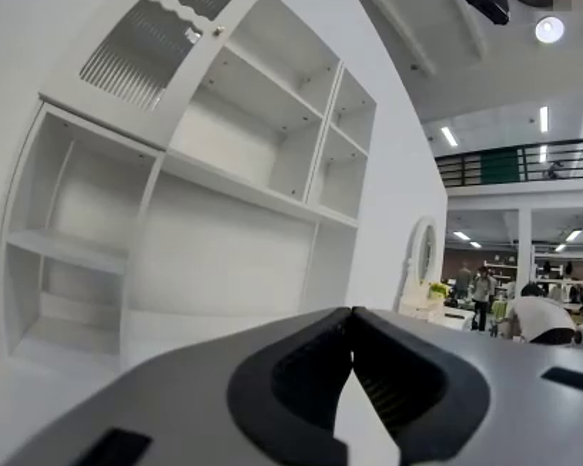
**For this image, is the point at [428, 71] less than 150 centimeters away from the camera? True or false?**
False

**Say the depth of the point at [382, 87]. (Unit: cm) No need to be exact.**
124 centimeters or so.

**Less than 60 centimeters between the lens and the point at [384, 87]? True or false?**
False

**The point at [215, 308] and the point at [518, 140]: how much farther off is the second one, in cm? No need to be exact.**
Approximately 230 centimeters.

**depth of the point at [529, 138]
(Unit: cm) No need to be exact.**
Looks like 286 centimeters.

